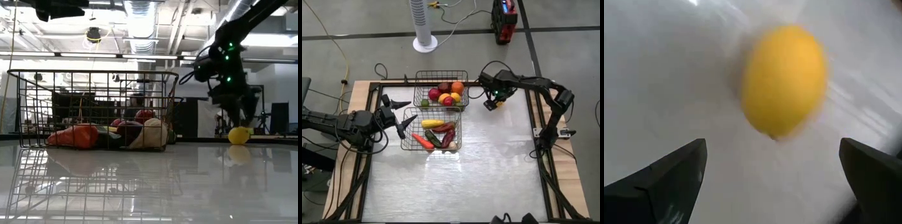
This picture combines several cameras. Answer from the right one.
the surface at [785, 140] depth (from camera) (cm)	18.2
d(the surface at [785, 140], the surface at [773, 117]) (cm)	7.1
the yellow lemon @ [784, 79] camera range (cm)	11.0
more remote of the surface at [887, 73] and the surface at [805, 81]	surface at [887, 73]
the surface at [650, 151] camera distance (cm)	15.6
deeper object, the surface at [824, 110] vs the surface at [773, 117]	surface at [824, 110]
distance camera to the surface at [634, 40] (cm)	12.7
3D distance between the yellow lemon @ [784, 79] and the surface at [887, 73] (cm)	12.5
